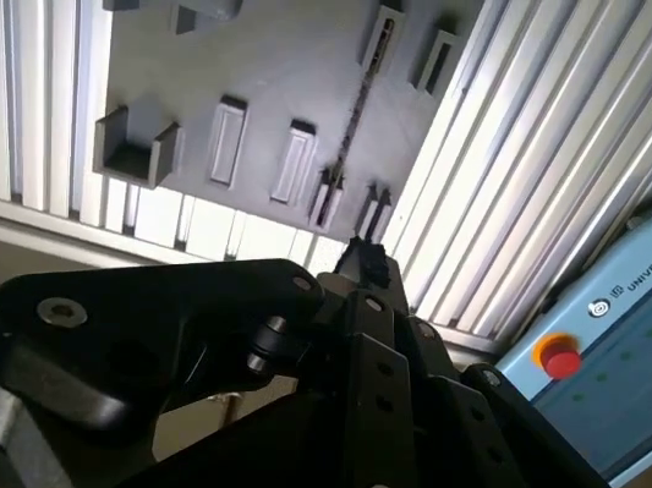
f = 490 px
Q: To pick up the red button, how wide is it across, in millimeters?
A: I'd put it at 28 mm.
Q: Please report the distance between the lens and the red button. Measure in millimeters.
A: The camera is 375 mm from the red button.
